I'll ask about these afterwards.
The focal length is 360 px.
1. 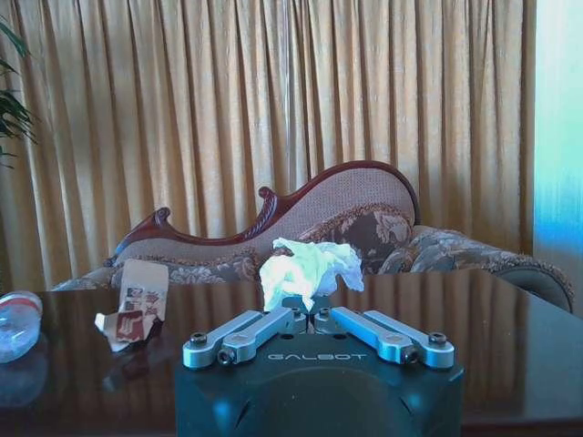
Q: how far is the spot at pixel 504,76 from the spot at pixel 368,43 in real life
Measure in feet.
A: ~3.1 ft
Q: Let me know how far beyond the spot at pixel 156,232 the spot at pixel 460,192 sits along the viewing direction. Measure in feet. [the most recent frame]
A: ~1.7 ft
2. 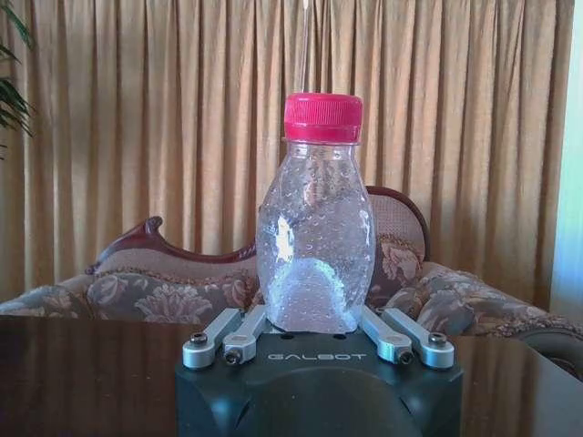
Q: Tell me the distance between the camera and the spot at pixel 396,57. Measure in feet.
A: ~7.3 ft
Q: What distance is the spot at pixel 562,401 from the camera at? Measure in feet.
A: ~1.3 ft
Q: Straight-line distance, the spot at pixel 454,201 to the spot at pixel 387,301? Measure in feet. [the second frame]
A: ~3.9 ft
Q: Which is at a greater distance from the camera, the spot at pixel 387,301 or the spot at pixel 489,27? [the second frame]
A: The spot at pixel 489,27
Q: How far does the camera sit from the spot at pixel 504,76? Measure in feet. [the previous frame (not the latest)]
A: ~7.7 ft
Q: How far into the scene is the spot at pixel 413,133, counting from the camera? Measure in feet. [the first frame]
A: ~7.8 ft
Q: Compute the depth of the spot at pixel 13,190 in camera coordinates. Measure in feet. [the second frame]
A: ~7.6 ft
